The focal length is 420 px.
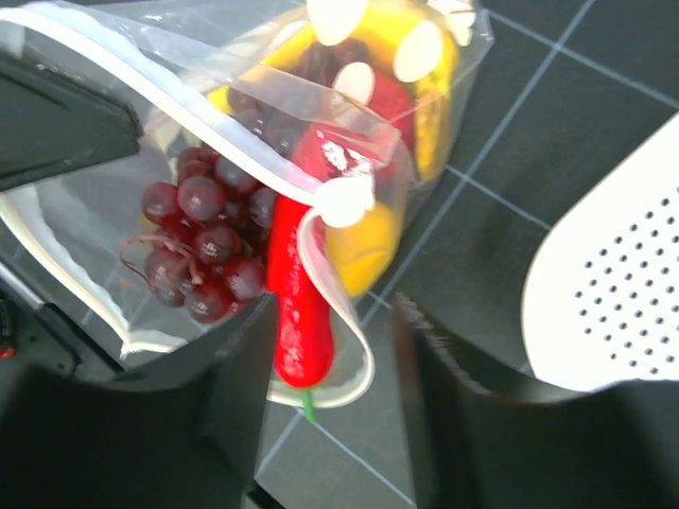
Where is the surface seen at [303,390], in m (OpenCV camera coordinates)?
(-0.019, 0.069, 0.209)

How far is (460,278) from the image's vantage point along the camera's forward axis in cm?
29.5

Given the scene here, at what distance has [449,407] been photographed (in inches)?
2.90

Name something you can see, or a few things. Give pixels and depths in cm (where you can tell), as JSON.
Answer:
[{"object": "red fruit", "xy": [393, 95]}, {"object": "red chili", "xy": [300, 297], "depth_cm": 18.6}, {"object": "purple grapes", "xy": [202, 244], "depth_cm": 18.5}]

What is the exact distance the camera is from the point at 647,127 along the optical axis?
267mm

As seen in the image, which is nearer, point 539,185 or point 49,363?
point 539,185

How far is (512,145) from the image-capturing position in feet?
0.944

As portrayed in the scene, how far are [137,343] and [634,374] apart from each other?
0.296 m

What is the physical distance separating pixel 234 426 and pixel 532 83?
0.967 feet

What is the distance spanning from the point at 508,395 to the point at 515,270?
9.56 inches

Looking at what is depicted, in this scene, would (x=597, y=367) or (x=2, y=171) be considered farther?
(x=597, y=367)

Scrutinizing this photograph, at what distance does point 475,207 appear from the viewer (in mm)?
293

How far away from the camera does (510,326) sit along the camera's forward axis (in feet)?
0.937

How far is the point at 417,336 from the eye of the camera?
103 millimetres

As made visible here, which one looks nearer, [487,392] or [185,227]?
[487,392]

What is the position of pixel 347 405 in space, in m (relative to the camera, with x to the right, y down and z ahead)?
(0.005, 0.114, 0.313)

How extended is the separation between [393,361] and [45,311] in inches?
12.71

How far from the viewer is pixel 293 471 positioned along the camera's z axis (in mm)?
323
